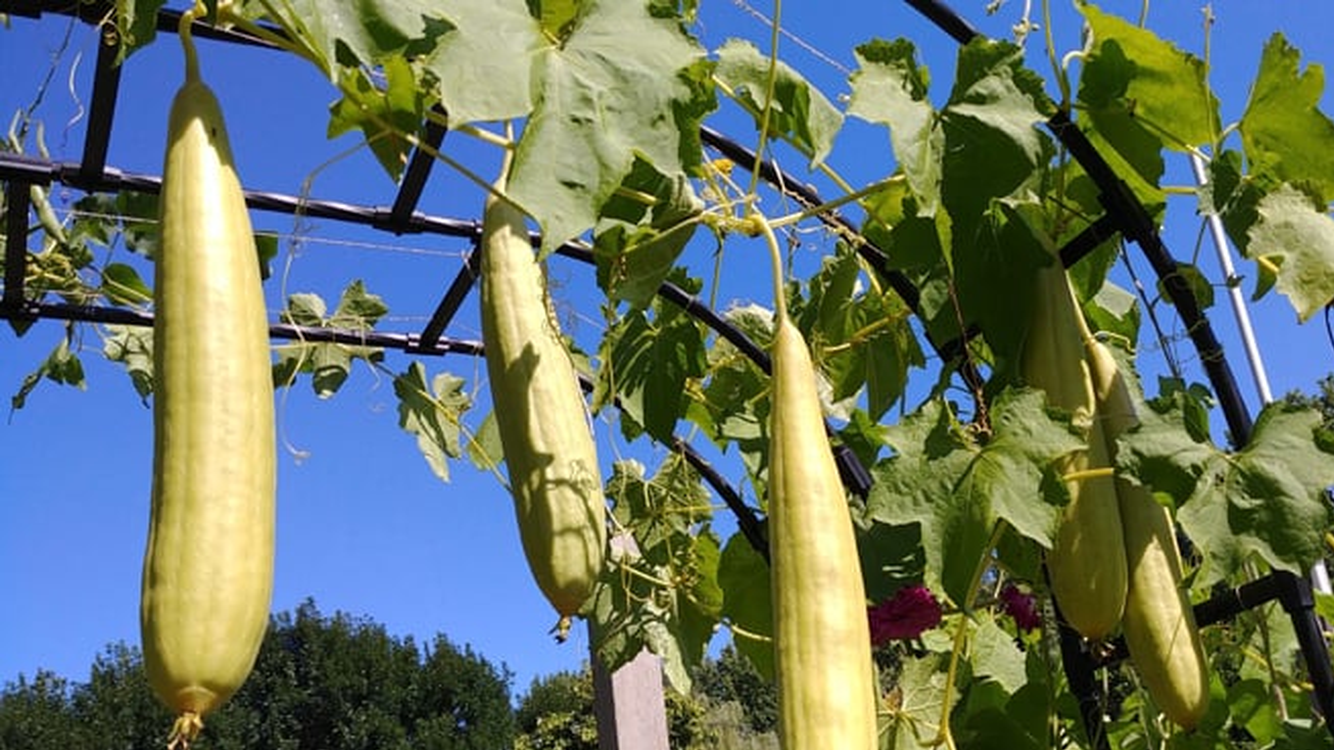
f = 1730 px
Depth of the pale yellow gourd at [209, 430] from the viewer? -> ~1005mm
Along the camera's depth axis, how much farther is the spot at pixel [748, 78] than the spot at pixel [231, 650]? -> ~485mm
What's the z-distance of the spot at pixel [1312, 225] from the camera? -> ~1327mm
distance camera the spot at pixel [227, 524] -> ~998mm
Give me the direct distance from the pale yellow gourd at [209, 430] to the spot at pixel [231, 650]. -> ~128mm
